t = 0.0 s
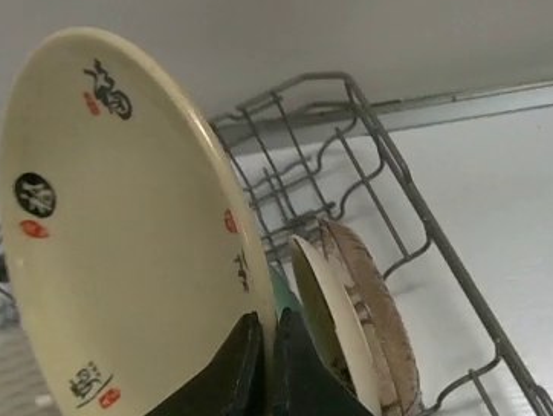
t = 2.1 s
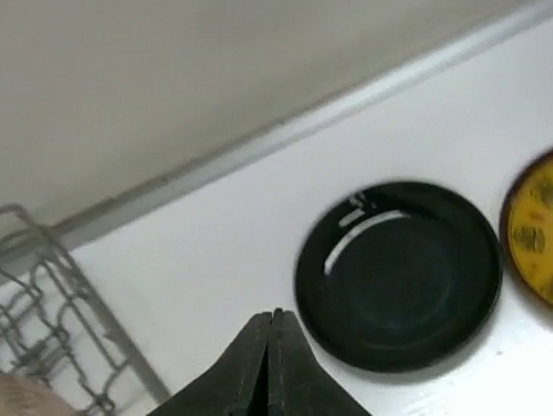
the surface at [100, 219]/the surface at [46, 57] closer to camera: the surface at [46, 57]
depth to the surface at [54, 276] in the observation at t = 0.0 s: 0.23 m
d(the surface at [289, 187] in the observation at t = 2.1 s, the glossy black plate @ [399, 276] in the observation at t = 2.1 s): 0.13 m
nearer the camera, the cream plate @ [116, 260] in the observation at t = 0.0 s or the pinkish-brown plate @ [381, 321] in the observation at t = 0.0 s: the cream plate
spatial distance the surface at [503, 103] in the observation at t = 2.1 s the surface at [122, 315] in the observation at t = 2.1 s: 0.35 m
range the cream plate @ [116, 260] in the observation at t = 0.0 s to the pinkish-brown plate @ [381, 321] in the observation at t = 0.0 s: 0.17 m
